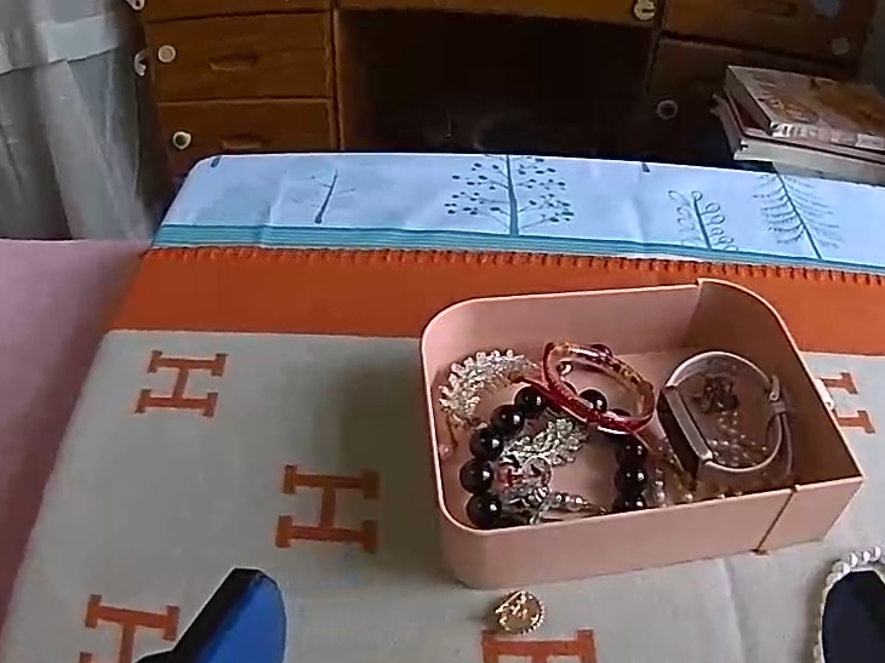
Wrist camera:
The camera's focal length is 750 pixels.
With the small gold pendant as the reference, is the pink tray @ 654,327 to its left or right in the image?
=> Right.
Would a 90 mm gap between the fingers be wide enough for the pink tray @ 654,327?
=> No.
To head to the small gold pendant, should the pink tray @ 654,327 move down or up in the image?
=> Down.
